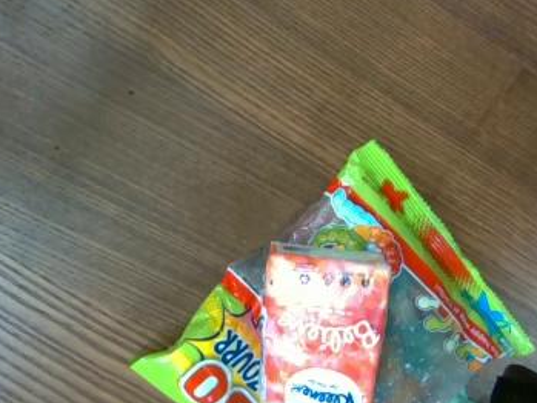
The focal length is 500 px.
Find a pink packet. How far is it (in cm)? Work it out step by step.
Pixel: (326, 291)
Endpoints: (264, 326), (382, 337)
Size in the image = √((382 - 264)² + (337 - 326)²) = 119 px
True size ≈ 5.0 cm
Distance = focal length · true size / size in the image = 500 · 5.0 / 119 = 21.0 cm
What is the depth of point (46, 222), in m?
0.251
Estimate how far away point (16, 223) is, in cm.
25.0
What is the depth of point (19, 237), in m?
0.252
